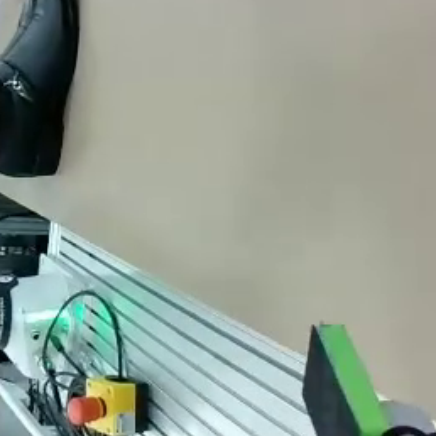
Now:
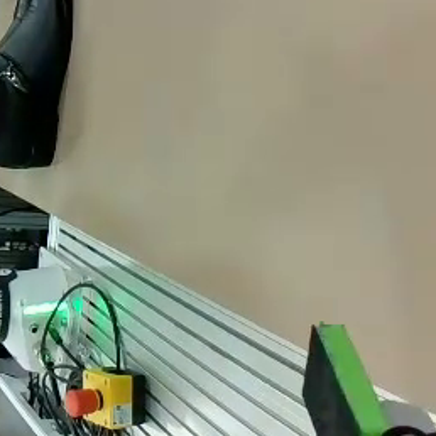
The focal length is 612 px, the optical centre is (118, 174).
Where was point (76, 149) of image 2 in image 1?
[81, 159]
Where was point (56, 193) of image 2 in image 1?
[60, 202]
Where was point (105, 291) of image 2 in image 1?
[107, 299]
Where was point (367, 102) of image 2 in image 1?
[381, 119]
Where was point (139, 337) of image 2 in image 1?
[141, 345]
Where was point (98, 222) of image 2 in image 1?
[105, 231]
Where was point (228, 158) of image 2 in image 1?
[240, 171]
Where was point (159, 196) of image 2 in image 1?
[168, 208]
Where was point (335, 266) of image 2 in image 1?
[347, 279]
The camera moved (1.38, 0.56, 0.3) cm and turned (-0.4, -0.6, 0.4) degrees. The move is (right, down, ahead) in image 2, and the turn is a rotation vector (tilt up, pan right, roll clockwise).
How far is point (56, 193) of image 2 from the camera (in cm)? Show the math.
In image 1: (60, 202)
Lens distortion: small
With the camera's turn undone = (60, 202) rotated by (0.4, 0.6, -0.4) degrees = (67, 198)
Shift in x = 67 - 56 = 11 px
Pixels from centre = 67 - 118 = -51 px
Depth = (focal length * move right - pixels from centre * move ahead) / shift = (612 * 1.38 - (-51) * 0.3) / 11 = (844.56 - (-15.3)) / 11 = 859.86 / 11 = 78.2 cm
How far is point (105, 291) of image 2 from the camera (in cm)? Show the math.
In image 1: (107, 299)
Lens distortion: small
With the camera's turn undone = (107, 299) rotated by (0.4, 0.6, -0.4) degrees = (114, 295)
Shift in x = 114 - 105 = 9 px, too small to triangulate
Depth: about 93.9 cm
